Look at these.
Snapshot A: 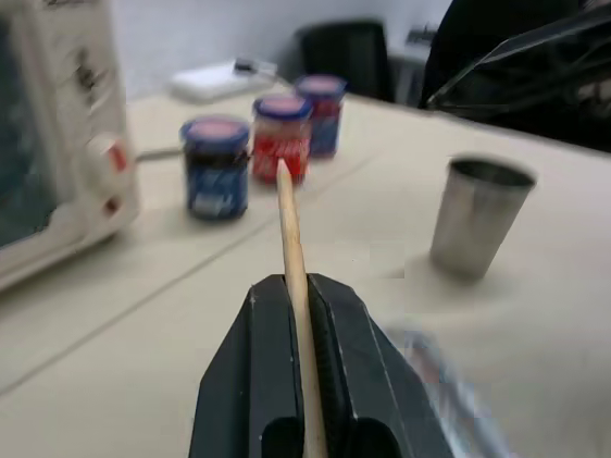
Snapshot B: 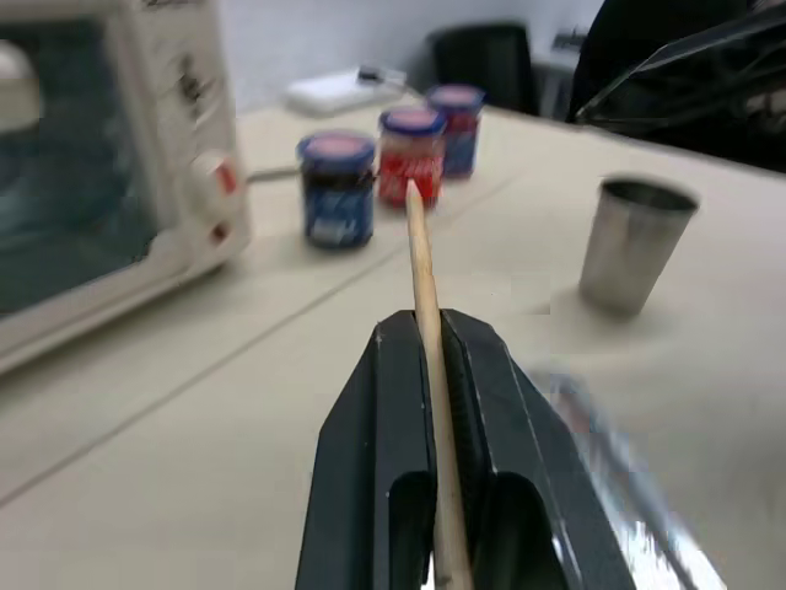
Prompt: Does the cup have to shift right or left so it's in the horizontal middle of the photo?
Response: left

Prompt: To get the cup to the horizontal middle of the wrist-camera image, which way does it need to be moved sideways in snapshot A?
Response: left

